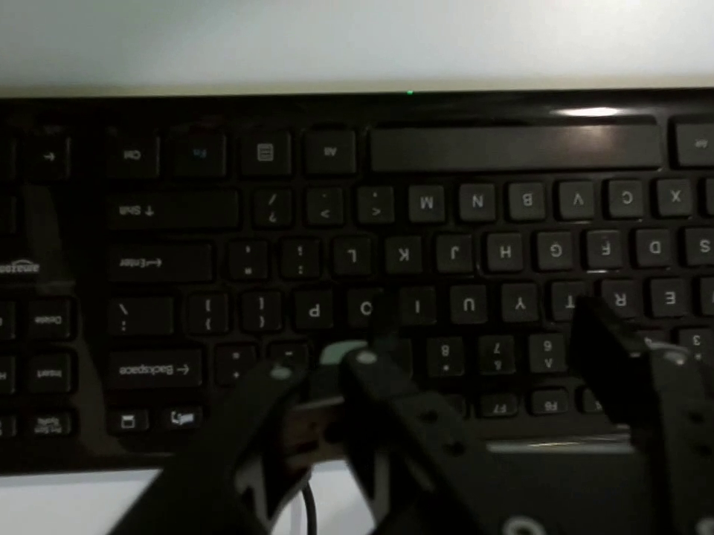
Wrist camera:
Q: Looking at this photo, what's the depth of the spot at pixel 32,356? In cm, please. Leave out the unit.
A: 20
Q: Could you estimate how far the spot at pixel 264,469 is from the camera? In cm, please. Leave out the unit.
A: 10
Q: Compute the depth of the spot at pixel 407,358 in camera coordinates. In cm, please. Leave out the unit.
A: 20
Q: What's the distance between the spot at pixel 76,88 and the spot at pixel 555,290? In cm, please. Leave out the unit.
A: 20
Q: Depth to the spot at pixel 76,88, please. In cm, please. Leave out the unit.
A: 22
